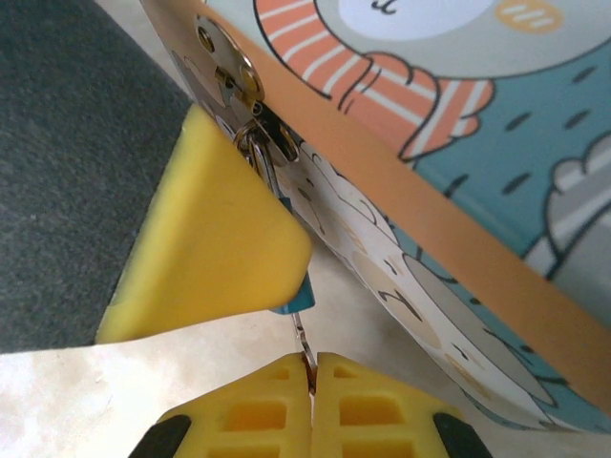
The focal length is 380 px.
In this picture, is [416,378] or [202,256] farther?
[416,378]

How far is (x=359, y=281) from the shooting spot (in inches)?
5.01

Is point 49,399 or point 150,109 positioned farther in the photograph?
point 49,399

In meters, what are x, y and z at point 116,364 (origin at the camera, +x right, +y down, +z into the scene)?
(-0.066, 0.046, 0.131)

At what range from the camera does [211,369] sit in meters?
0.125

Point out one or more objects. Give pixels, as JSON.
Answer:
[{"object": "padlock", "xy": [294, 303]}, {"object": "key", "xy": [302, 334]}, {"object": "bear-picture tin", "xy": [458, 143]}]

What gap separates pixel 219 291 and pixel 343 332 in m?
0.068

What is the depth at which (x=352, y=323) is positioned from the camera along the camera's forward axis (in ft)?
0.403

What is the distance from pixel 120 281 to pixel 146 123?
0.071 feet

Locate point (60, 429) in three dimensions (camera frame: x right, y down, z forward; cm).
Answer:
(-8.3, 6.7, 12.6)

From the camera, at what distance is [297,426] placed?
0.198 ft

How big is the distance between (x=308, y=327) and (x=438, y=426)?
0.068m

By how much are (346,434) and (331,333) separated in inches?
2.53

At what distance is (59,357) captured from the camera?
0.135 m

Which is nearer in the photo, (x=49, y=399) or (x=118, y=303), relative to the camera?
(x=118, y=303)

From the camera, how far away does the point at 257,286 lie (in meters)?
0.071

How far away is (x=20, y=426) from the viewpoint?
12.8 cm

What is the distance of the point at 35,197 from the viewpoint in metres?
0.045
